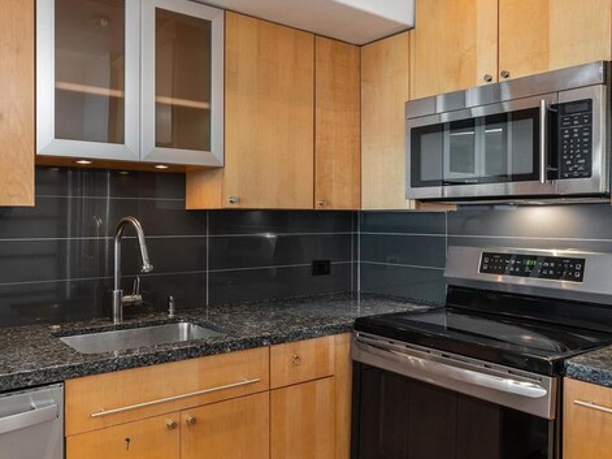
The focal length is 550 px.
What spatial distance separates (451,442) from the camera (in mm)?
1813

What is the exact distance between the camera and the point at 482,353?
1.73 metres

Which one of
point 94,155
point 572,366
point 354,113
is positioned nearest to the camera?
point 572,366

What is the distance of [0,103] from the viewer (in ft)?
5.40

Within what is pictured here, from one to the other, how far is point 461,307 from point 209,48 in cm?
150

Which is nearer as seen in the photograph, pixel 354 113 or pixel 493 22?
pixel 493 22

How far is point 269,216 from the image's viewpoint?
2.66 m

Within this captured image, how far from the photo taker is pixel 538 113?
1911 mm

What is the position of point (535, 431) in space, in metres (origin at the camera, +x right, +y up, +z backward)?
(0.64, -0.57, -1.58)

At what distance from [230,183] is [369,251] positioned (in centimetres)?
104

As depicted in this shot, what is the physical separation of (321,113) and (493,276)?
1.02 meters

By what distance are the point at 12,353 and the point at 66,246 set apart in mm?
548

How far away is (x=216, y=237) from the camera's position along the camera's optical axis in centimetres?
247

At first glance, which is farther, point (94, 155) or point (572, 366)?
point (94, 155)

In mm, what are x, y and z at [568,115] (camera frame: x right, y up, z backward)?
(862, 377, -1852)

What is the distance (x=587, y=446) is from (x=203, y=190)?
159 centimetres

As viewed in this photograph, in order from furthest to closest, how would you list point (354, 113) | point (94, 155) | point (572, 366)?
point (354, 113)
point (94, 155)
point (572, 366)

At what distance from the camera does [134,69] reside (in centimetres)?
191

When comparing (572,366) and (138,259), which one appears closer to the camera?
(572,366)

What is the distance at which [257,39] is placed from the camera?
227cm

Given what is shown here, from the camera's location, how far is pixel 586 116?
1804 millimetres

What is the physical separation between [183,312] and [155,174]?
596mm

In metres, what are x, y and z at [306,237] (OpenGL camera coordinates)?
(0.00, -0.04, -2.80)
